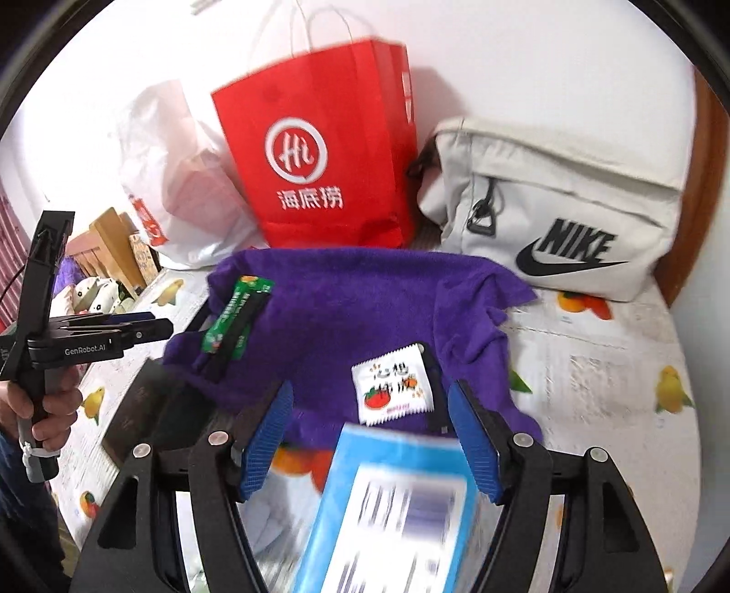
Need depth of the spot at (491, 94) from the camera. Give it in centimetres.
26.5 centimetres from the camera.
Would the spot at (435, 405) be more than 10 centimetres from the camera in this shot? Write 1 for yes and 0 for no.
1
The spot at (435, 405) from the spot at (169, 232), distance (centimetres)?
About 42.3 centimetres.
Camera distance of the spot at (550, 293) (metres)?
It's 0.289 metres away.
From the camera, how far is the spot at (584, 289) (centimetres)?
It's about 26.0 centimetres away.
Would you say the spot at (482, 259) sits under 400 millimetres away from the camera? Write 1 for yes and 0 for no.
1
